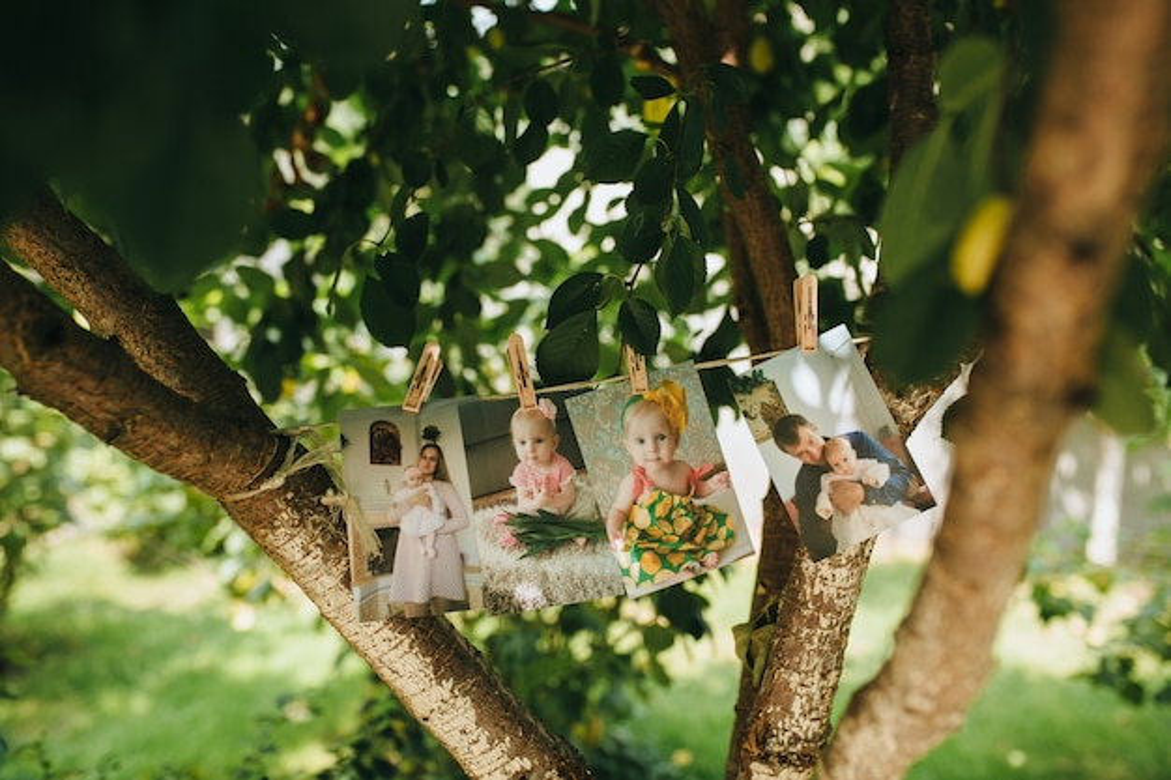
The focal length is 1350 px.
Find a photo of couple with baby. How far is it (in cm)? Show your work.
Location: (833, 446)
Opposite edges: (790, 350), (874, 535)
Apparent size = √((874 − 790)² + (535 − 350)²) = 203 px
Physical size ≈ 14.6 cm
Distance from the camera = focal length × physical size ÷ apparent size = 1350 × 14.6 ÷ 203 = 97.1 cm
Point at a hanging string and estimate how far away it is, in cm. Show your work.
Location: (332, 451)
Opposite edges: (225, 496), (865, 339)
Apparent size = √((865 − 225)² + (496 − 339)²) = 659 px
Physical size ≈ 46.8 cm
Distance from the camera = focal length × physical size ÷ apparent size = 1350 × 46.8 ÷ 659 = 95.9 cm
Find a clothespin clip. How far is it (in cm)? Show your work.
Location: (520, 373)
Opposite edges: (513, 333), (530, 408)
Apparent size = √((530 − 513)² + (408 − 333)²) = 77 px
Physical size ≈ 5.6 cm
Distance from the camera = focal length × physical size ÷ apparent size = 1350 × 5.6 ÷ 77 = 98.2 cm
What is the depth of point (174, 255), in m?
0.62
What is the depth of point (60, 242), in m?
0.94
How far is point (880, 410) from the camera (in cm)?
96.2
